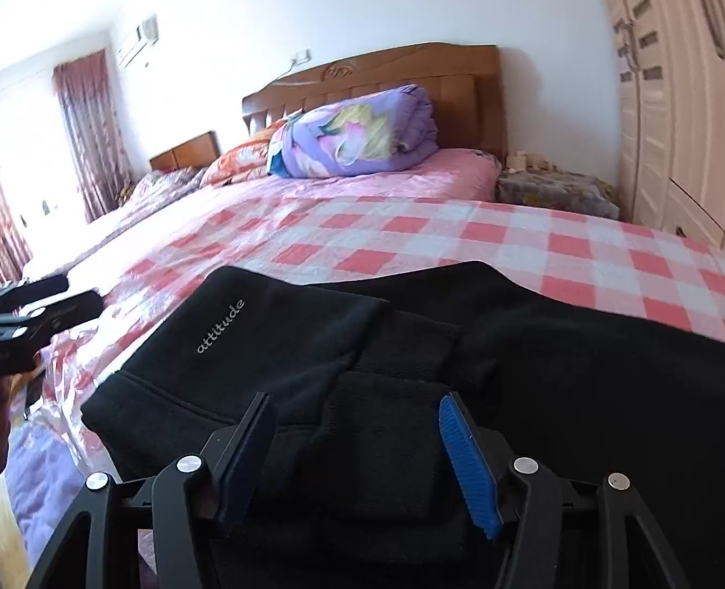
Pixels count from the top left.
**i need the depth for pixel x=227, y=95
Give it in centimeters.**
around 221.1 cm

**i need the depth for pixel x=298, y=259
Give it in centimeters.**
around 44.1 cm

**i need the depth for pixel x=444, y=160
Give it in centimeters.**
around 131.9 cm

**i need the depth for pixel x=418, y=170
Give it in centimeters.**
around 121.4 cm

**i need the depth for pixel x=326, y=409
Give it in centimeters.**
around 17.6 cm

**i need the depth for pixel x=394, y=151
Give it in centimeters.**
around 115.6 cm

